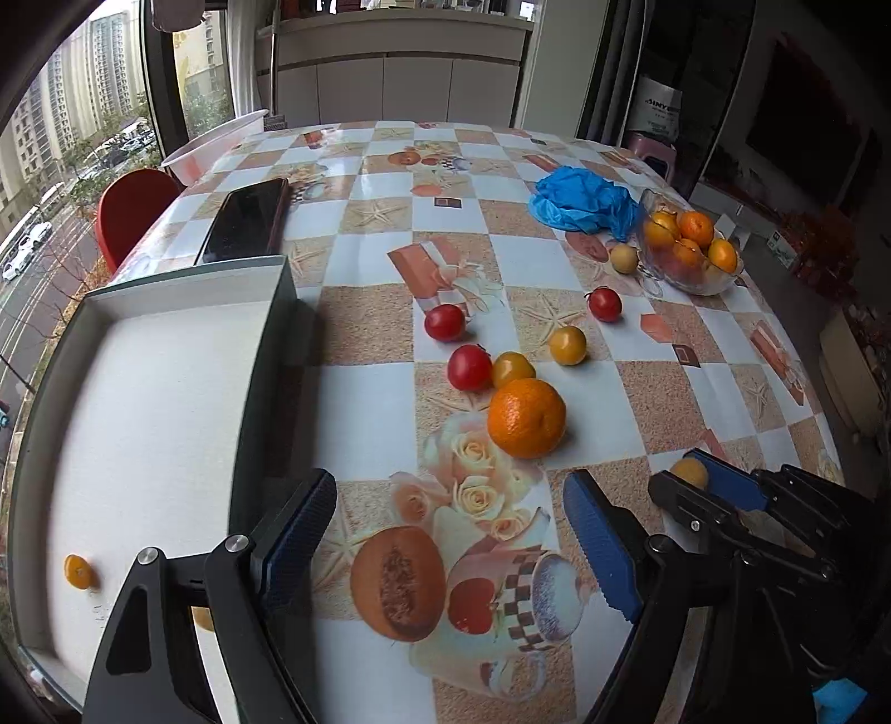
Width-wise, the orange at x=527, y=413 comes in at four centimetres.
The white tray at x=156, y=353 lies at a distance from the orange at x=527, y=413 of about twenty-four centimetres.
